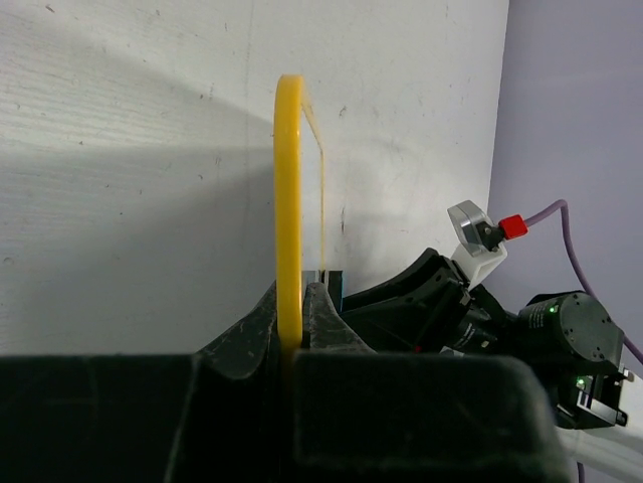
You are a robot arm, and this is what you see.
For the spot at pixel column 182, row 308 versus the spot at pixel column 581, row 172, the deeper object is the spot at pixel column 581, row 172.
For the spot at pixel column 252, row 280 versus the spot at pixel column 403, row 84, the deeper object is the spot at pixel column 403, row 84.
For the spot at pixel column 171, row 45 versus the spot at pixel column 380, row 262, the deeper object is the spot at pixel column 380, row 262.
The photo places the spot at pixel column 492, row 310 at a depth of 36.7 centimetres.
